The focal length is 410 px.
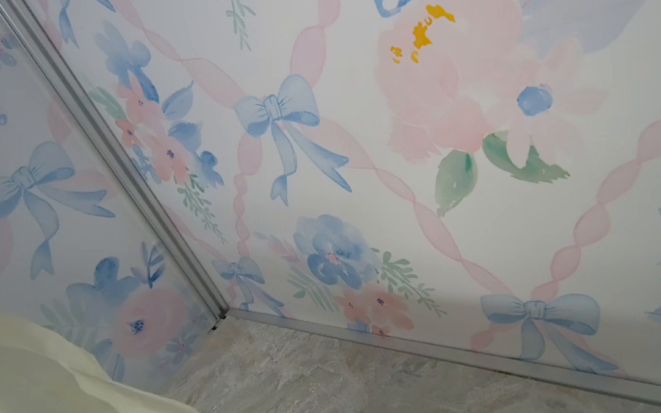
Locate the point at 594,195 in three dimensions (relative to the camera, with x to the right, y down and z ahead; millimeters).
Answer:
(268, -10, 381)

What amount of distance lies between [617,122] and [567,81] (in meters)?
0.06

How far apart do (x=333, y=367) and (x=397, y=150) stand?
358 millimetres

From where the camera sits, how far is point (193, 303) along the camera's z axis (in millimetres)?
928

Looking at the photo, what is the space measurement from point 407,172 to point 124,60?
46.1 cm

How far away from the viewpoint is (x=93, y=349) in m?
0.79

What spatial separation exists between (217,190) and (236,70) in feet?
0.73

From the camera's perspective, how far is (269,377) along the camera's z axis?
2.319 feet

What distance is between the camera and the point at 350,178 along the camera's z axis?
557mm

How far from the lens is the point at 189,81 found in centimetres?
62.8

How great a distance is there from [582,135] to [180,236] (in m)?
0.75

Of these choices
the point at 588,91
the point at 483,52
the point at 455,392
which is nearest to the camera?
the point at 588,91

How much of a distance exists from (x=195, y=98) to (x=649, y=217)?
1.946 ft

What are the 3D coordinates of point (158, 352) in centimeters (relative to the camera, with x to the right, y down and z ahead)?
(-33.6, 27.6, 87.0)

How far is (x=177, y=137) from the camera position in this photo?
2.333 feet

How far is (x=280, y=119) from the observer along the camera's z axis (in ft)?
1.87

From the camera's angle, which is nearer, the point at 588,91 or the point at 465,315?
the point at 588,91

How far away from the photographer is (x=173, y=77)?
0.64 metres

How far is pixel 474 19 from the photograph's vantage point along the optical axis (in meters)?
0.37

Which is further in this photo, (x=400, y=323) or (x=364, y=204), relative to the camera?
(x=400, y=323)

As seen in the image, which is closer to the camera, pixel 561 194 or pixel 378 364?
pixel 561 194

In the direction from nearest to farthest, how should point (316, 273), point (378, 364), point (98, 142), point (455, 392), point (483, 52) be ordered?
point (483, 52), point (455, 392), point (378, 364), point (316, 273), point (98, 142)

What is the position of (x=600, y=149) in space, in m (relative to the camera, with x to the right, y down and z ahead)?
(0.257, -0.051, 0.358)
